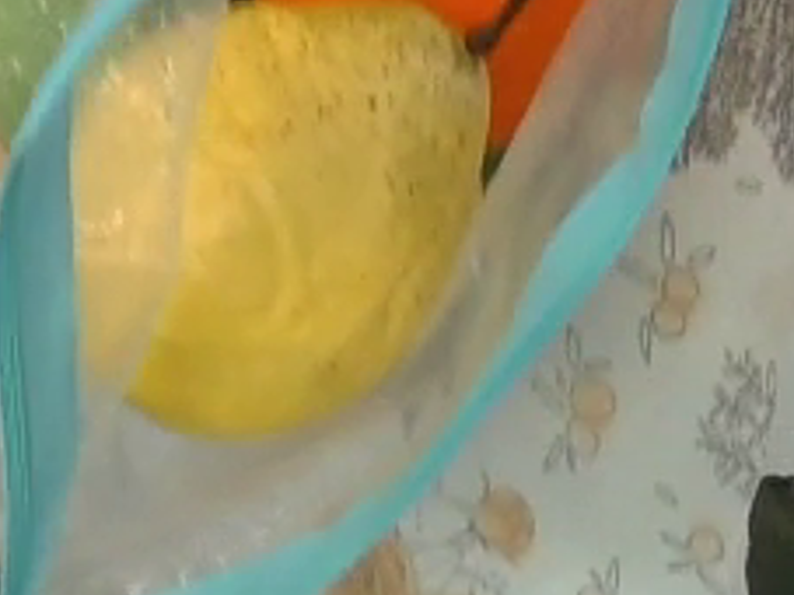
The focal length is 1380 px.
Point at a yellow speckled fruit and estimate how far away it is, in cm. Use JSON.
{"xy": [278, 288], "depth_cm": 22.1}
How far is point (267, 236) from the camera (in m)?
0.219
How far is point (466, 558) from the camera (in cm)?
36.1
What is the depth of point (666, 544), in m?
0.319
